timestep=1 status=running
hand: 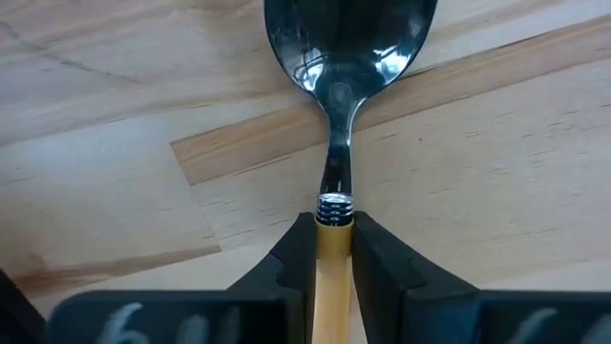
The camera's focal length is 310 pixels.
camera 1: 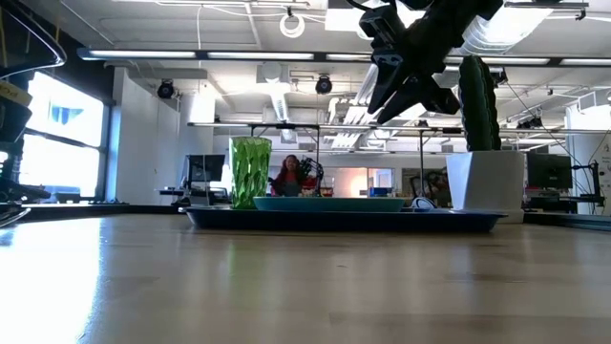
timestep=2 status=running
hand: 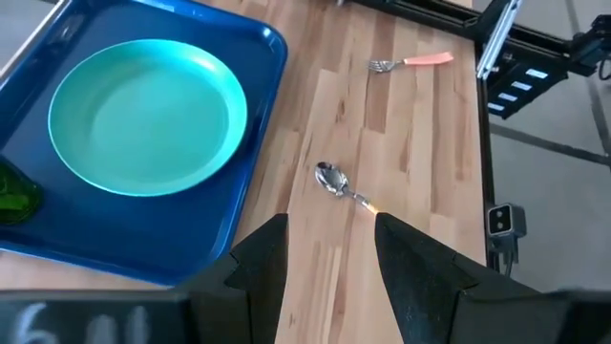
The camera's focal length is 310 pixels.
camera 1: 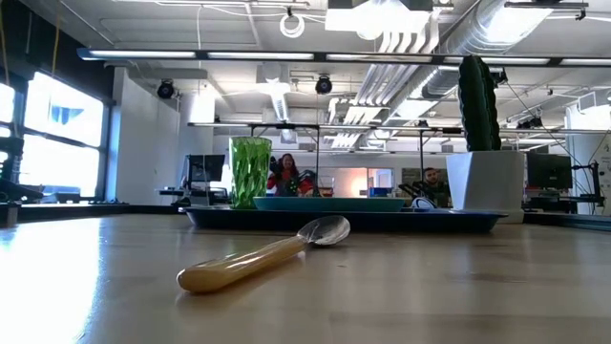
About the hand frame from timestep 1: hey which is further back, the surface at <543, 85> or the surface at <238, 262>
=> surface at <238, 262>
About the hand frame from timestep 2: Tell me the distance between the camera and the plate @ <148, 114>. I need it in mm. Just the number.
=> 456
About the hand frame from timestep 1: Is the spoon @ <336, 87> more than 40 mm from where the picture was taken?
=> yes
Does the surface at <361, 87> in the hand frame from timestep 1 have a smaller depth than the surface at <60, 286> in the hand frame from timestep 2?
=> yes
